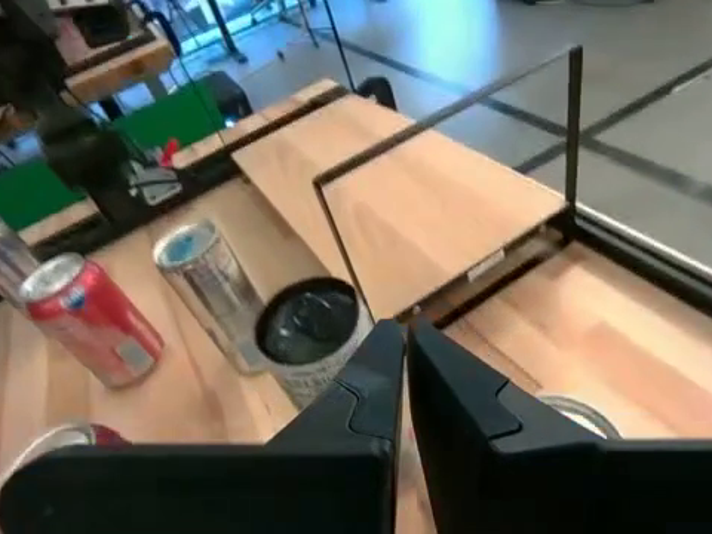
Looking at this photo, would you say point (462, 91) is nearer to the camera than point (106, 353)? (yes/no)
No
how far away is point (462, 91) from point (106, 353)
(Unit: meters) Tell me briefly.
Straight line: 2.49 metres.
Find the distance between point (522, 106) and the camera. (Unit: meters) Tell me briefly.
2.28 metres or so.
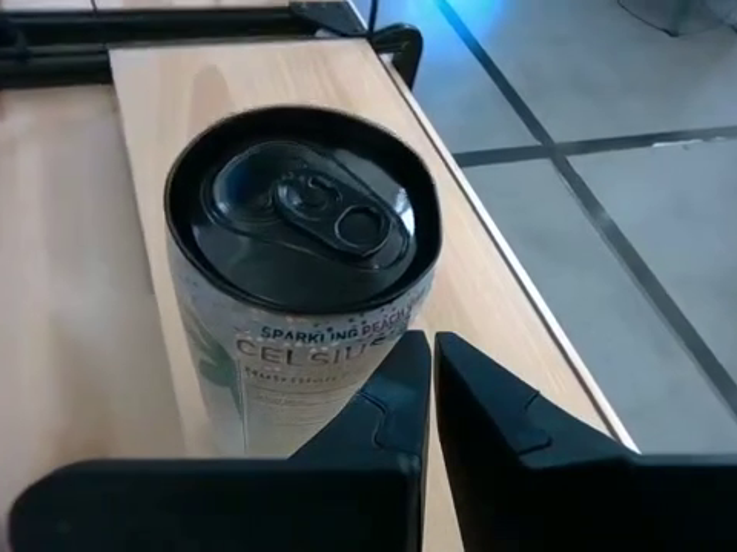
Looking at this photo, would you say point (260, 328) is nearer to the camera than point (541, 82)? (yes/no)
Yes
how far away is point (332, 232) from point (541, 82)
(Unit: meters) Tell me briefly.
Straight line: 2.27 metres.
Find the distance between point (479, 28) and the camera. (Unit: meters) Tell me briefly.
2.28 metres or so.
